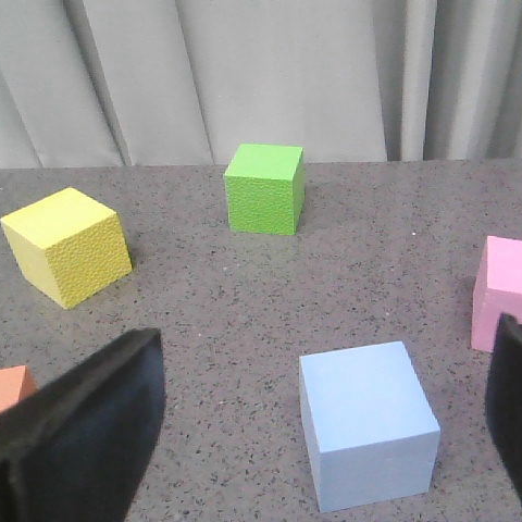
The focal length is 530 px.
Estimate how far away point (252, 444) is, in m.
0.322
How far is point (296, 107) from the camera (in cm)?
56.9
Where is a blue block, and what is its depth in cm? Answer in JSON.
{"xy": [368, 418], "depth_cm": 26.9}
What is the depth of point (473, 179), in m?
0.574
